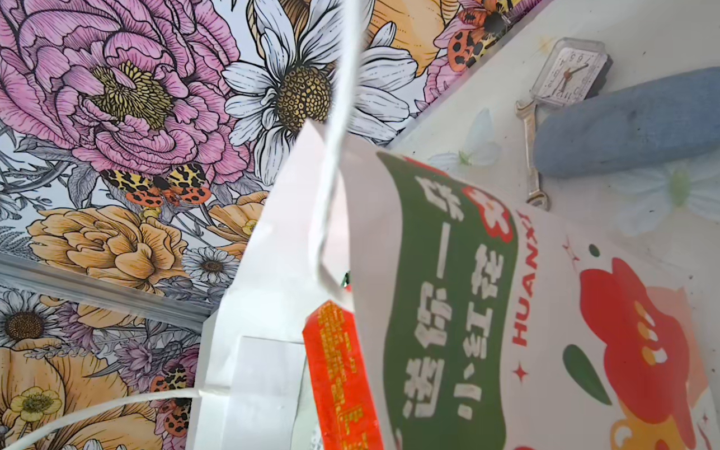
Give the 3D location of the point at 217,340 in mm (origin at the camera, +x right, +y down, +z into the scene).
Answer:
(-94, 75, 261)

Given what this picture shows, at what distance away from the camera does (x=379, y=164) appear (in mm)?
109

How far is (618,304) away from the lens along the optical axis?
0.149m

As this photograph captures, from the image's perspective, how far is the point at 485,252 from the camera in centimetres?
11.7

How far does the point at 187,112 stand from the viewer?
0.611 meters

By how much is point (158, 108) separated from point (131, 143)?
0.081 m

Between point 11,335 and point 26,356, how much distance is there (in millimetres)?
45

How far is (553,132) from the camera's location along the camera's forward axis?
35.0 centimetres

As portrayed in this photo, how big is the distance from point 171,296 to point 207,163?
430 millimetres

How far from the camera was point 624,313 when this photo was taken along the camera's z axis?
5.85 inches

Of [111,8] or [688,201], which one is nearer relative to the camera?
[688,201]

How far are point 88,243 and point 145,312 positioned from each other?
197 millimetres

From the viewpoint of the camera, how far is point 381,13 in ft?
1.695

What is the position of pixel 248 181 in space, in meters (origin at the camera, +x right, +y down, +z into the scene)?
(-0.186, -0.063, 0.706)

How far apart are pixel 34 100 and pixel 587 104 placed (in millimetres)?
682

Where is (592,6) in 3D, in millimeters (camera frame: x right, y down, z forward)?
(255, -218, 416)

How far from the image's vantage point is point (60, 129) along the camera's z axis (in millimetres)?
628

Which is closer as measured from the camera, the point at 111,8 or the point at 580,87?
the point at 580,87

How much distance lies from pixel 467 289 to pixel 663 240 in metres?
0.262

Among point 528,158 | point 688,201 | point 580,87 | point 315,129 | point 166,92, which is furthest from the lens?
point 166,92

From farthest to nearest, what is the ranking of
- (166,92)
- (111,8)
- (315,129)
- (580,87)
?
1. (166,92)
2. (111,8)
3. (580,87)
4. (315,129)

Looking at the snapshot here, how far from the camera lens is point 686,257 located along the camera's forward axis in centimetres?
25.2

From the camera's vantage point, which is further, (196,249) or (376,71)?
(196,249)
